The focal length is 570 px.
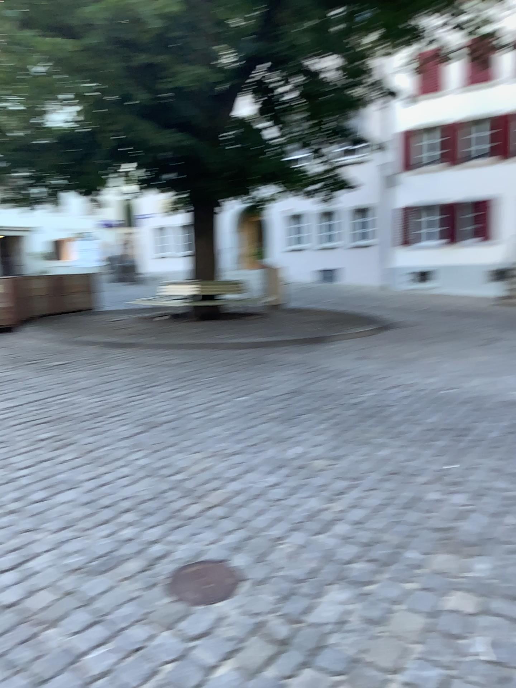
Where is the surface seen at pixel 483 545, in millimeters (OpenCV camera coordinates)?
(1005, 926, 2521)

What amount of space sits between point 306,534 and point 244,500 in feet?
1.64

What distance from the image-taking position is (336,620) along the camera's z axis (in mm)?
2057

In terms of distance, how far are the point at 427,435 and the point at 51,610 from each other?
2810 millimetres

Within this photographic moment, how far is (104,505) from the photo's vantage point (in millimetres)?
3027

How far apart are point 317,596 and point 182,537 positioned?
758mm

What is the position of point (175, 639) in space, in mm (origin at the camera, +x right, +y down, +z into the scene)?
(-281, 1038, 1949)

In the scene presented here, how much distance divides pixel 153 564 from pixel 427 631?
1143mm

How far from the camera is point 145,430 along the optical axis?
169 inches

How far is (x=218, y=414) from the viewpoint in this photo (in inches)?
184

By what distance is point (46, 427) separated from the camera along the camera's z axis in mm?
4375

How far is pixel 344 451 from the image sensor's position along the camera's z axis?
3.79 meters

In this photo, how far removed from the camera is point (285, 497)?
309 cm

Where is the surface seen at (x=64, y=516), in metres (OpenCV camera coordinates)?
(-0.98, 0.92, 2.91)

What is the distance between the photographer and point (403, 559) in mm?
2441

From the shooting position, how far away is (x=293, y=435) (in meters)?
4.14

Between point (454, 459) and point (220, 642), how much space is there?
2.16m
